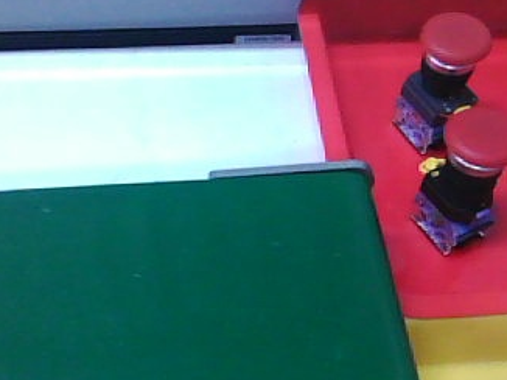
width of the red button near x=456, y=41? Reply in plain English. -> 4 cm wide.
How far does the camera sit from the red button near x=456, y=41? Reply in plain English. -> Close to 41 cm.
